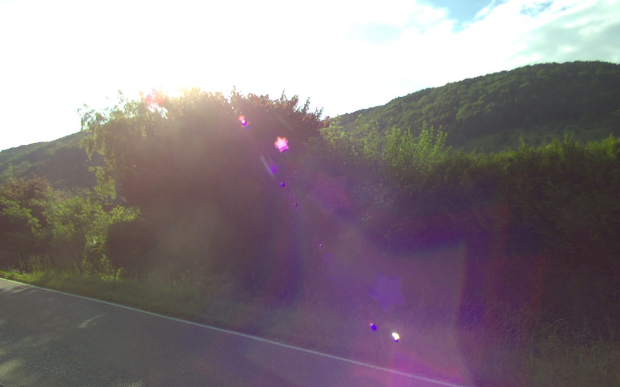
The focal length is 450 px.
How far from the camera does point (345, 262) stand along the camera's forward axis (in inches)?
434

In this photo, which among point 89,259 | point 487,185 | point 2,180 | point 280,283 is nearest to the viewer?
point 487,185

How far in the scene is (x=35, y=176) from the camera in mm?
26421

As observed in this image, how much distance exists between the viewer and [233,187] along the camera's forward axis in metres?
13.8

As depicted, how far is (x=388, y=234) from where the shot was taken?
32.3 ft

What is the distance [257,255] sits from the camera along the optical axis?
43.1ft

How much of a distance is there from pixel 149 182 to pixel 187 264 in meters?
4.02

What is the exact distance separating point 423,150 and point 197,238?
8047 mm

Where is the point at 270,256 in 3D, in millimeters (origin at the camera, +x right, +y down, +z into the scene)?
(-1154, 1807, 12950)

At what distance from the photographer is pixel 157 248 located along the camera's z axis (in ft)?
46.0

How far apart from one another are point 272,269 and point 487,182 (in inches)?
254

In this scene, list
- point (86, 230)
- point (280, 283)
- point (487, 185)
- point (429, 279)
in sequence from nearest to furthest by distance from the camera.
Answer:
point (487, 185)
point (429, 279)
point (280, 283)
point (86, 230)

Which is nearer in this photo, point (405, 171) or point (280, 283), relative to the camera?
point (405, 171)

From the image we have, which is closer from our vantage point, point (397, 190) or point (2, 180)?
point (397, 190)

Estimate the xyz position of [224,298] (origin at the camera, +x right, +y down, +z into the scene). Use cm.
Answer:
(-219, 262, 1135)

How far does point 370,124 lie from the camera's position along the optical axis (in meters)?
10.7

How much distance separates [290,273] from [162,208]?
18.6ft

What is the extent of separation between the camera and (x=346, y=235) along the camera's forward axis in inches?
409

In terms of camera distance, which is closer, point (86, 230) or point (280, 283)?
point (280, 283)

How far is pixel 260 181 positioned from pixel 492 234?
691 centimetres

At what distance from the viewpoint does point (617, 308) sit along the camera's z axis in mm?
7621

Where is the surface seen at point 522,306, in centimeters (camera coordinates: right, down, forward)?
(414, 215, 867)

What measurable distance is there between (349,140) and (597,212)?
5.23 metres
